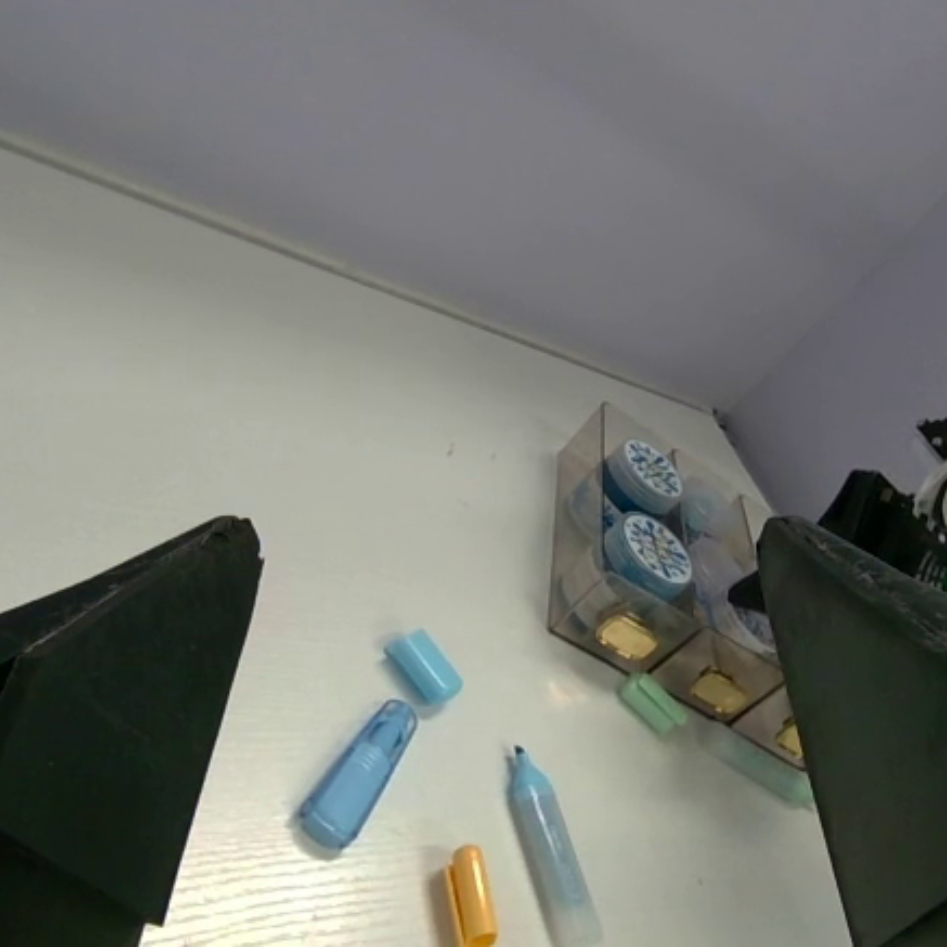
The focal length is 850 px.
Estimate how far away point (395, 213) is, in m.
0.746
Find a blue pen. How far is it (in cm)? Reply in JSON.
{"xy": [560, 880], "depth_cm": 41.1}
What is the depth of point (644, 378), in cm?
99.4
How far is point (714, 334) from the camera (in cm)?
97.8
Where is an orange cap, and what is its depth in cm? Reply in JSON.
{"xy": [469, 880], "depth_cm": 37.1}
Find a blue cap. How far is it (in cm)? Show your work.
Pixel: (414, 653)
Edge pixels: (403, 638), (449, 698)
Size in pixels = sqrt((449 - 403)^2 + (698 - 638)^2) = 76 px
Physical size ≈ 4.0 cm
Depth = focal length * physical size / size in pixels = 850 * 4.0 / 76 = 44.7 cm
